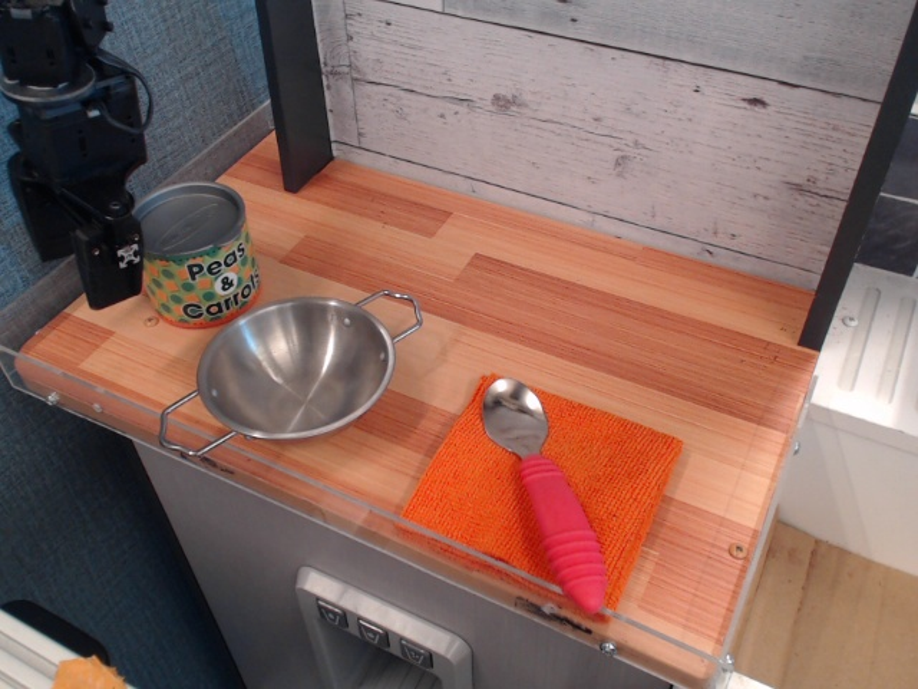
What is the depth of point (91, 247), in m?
0.399
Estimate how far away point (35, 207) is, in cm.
44.1
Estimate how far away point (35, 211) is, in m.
0.442
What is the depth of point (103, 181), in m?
0.404
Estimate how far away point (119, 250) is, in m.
0.399
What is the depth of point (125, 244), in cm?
40.1
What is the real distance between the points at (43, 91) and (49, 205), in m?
0.094
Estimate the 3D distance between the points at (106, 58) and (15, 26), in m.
0.050
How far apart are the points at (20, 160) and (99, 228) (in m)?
0.074
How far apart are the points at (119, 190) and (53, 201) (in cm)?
5.4
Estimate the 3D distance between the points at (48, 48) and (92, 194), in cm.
6.5
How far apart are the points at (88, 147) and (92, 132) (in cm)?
0.7
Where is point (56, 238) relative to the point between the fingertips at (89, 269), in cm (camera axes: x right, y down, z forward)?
-2.0, -1.6, 0.6
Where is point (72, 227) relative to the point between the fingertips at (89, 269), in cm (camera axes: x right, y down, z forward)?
-1.3, -2.3, 0.9
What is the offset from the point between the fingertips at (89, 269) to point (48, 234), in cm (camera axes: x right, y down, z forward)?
-2.2, -1.8, 0.1
